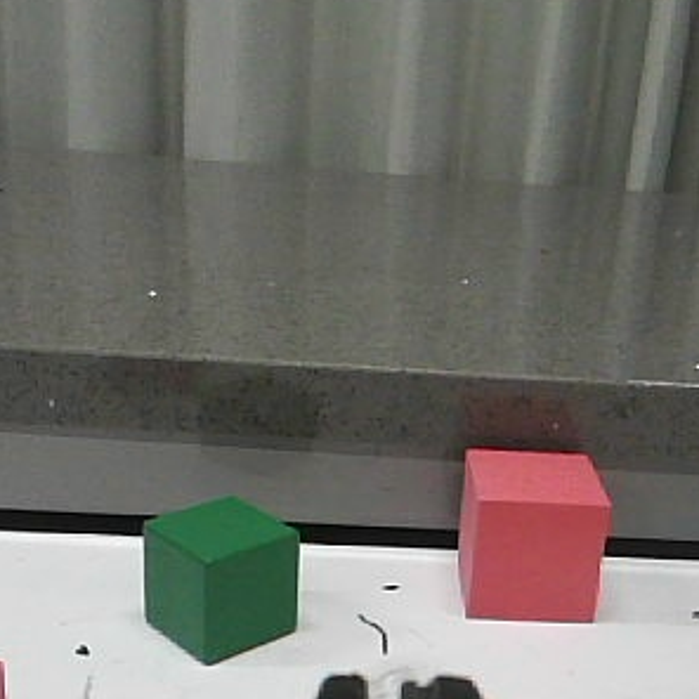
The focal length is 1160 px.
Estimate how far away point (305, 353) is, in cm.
57.3
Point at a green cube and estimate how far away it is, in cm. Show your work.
Position in the image: (223, 560)
Edge pixels: (221, 499), (221, 657)
Span in the image = 657 − 499 = 158 px
Actual span ≈ 7.0 cm
Depth = focal length × actual span / span in the image = 1160 × 7.0 / 158 = 51.4 cm
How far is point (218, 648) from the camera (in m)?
0.481
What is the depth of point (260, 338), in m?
0.589
